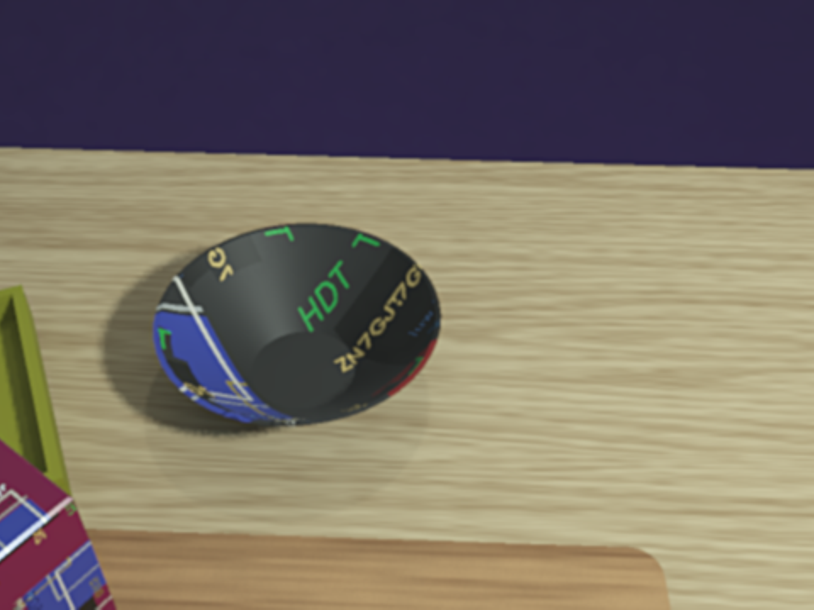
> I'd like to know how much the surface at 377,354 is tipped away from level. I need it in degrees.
43 degrees
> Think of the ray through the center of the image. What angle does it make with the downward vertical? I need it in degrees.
46 degrees
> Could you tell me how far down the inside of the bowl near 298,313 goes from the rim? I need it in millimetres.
29mm
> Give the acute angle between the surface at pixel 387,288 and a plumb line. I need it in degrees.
45 degrees
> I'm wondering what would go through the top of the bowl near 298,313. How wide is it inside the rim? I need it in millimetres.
98mm
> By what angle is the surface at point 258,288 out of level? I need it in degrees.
44 degrees
